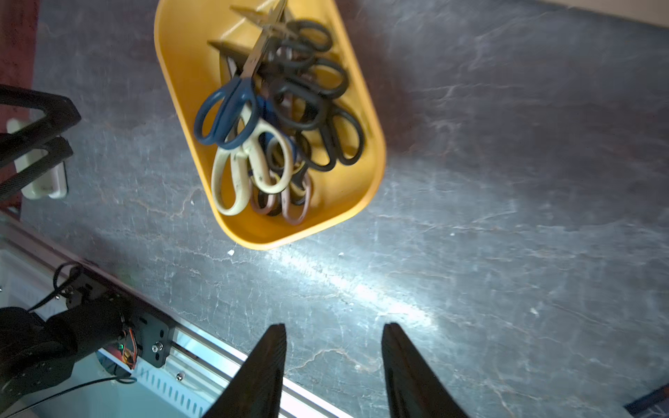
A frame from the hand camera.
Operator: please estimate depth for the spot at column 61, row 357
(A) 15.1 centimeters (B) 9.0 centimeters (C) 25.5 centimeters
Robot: C
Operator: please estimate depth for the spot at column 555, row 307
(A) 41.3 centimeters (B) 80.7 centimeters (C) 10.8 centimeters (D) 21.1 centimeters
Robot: D
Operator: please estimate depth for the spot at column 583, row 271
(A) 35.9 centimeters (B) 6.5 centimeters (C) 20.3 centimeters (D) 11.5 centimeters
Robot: C
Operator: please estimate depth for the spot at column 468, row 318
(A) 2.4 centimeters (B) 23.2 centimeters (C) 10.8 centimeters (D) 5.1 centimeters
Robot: B
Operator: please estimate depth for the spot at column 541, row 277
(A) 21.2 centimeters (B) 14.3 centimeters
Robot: A
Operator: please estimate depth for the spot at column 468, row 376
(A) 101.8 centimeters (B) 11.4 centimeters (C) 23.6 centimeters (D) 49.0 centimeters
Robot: C
